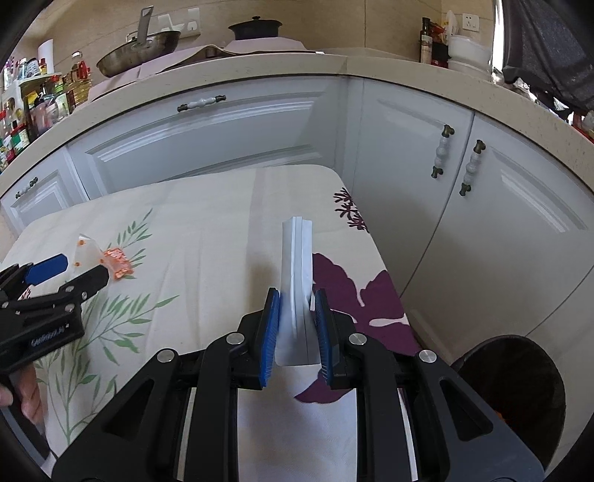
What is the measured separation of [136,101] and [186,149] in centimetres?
19.3

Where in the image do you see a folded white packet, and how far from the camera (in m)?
(297, 256), 0.133 m

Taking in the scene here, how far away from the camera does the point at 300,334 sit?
107 millimetres

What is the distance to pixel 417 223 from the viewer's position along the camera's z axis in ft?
1.708

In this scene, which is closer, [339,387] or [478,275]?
[339,387]

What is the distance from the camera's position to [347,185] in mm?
781

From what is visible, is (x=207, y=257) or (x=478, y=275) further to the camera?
(x=478, y=275)

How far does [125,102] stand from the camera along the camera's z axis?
337 mm

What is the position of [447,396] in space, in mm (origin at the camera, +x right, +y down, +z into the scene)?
(48, 50, 48)

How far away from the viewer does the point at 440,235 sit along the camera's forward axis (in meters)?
0.461

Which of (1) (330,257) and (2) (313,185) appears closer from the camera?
(1) (330,257)

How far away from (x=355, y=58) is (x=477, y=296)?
2.183 ft

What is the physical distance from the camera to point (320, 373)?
0.118m

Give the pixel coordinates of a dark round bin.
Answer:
(515, 392)

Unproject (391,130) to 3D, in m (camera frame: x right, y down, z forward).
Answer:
(0.232, -0.270, 0.491)

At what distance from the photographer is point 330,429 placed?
92mm

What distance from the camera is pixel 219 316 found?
0.147 metres

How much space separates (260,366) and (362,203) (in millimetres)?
717

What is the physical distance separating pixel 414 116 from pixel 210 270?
50.2 centimetres
